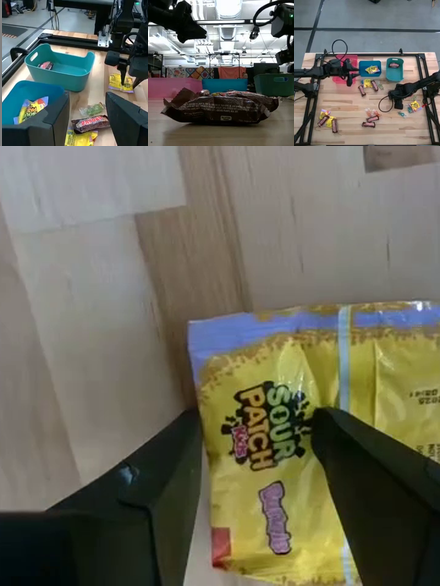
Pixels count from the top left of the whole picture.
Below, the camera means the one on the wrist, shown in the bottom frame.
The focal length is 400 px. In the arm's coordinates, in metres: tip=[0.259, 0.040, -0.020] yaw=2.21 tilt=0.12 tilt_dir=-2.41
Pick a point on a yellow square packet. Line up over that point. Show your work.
Yellow square packet: at (383, 392)
Spot straight below the gripper: (273, 432)
Error right in the picture ≈ 0.027 m
Error up in the picture ≈ 0.013 m
Picture right, in the arm's axes = (cos(yaw), sin(yaw)) = (cos(2.21), sin(2.21)) = (-0.597, 0.803)
Picture up, in the arm's axes = (-sin(yaw), cos(yaw)) = (-0.803, -0.597)
Move = error right * picture right + error up * picture up = 0.027 * (-0.597, 0.803) + 0.013 * (-0.803, -0.597) = (-0.027, 0.014) m
Goal = tip + move = (0.259, 0.040) + (-0.027, 0.014) = (0.232, 0.054) m
Distance to move = sqrt((-0.027)^2 + 0.014^2) = 0.030 m
Already lined up (within 0.02 m)? 0.030 >= 0.02, so no
